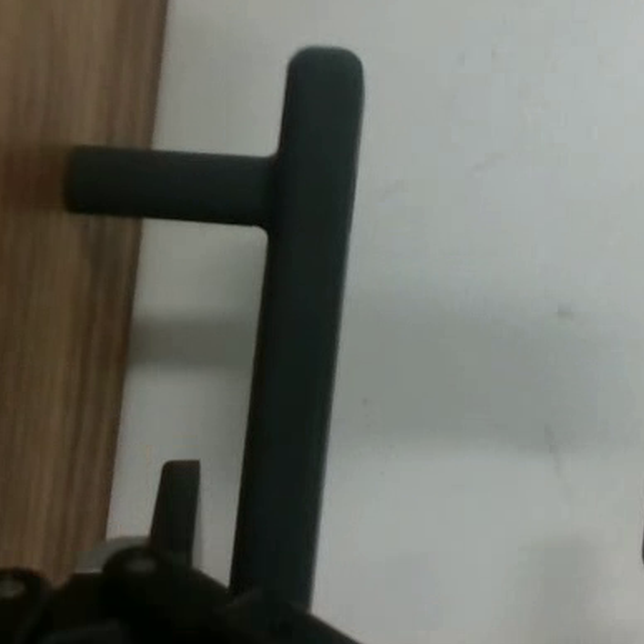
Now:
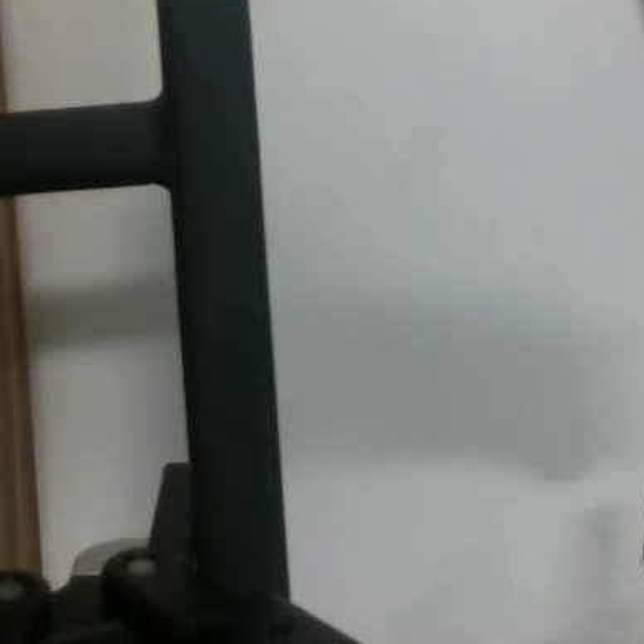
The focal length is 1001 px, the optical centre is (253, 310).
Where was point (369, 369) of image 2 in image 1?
out of view
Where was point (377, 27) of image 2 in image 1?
out of view
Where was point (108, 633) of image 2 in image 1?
on the gripper
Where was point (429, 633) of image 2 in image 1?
out of view
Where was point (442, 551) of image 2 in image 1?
out of view
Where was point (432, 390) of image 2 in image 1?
out of view
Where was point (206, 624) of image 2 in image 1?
on the gripper
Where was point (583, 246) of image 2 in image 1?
out of view
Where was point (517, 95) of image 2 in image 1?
out of view
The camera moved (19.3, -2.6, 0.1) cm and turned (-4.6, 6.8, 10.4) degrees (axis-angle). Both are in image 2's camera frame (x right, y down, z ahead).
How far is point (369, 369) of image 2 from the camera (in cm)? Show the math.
In image 1: out of view, so can't triangulate
Depth by eye ≈ 22.9 cm
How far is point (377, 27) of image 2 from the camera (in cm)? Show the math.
In image 1: out of view, so can't triangulate
Depth by eye ≈ 22.6 cm
